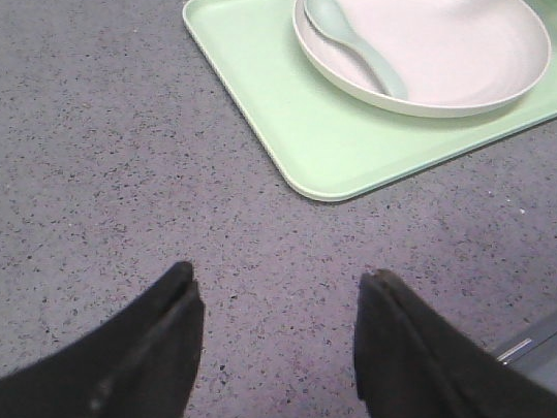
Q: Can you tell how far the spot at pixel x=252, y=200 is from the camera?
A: About 35.0 centimeters.
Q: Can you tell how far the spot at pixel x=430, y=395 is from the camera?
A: About 8.2 centimeters.
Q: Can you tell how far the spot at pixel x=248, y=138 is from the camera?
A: About 38.4 centimeters.
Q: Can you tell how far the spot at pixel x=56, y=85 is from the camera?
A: About 41.1 centimeters.
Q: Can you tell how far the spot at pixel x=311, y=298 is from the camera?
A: About 30.9 centimeters.
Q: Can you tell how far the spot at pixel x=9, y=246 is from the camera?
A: About 32.2 centimeters.
